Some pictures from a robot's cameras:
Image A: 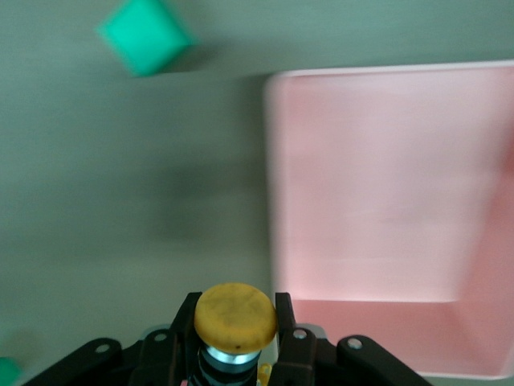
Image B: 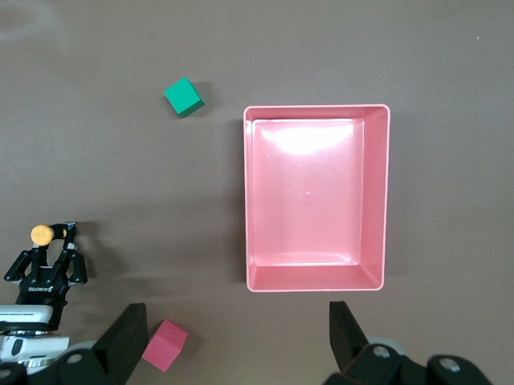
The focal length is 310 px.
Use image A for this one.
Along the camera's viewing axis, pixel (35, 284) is 478 mm out.
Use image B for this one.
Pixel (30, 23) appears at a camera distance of 593 mm.
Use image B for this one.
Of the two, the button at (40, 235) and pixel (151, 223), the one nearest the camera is the button at (40, 235).
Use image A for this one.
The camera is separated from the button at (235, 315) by 134 mm.
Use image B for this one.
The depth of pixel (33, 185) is 633 mm.
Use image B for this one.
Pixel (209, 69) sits 599 mm from the camera.
